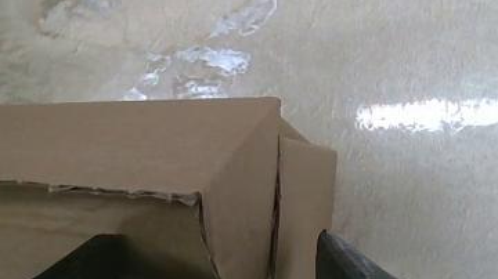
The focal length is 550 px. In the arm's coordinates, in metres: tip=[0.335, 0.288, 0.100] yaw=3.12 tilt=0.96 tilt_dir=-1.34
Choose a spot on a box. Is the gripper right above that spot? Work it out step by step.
Box: at (217, 194)
Spot straight below the gripper: (216, 246)
Error right in the image ≈ 0.014 m
Error up in the image ≈ 0.014 m
Image right, in the arm's axes = (cos(yaw), sin(yaw)) = (cos(3.12), sin(3.12)) = (-1.000, 0.022)
Image up, in the arm's axes = (-sin(yaw), cos(yaw)) = (-0.022, -1.000)
Move = error right * image right + error up * image up = 0.014 * (-1.000, 0.022) + 0.014 * (-0.022, -1.000) = (-0.014, -0.014) m
Target = tip + move = (0.335, 0.288) + (-0.014, -0.014) = (0.321, 0.274) m
Length of the move = sqrt((-0.014)^2 + (-0.014)^2) = 0.01980 m
Lined up (within 0.02 m)? 0.01980 < 0.02, so yes
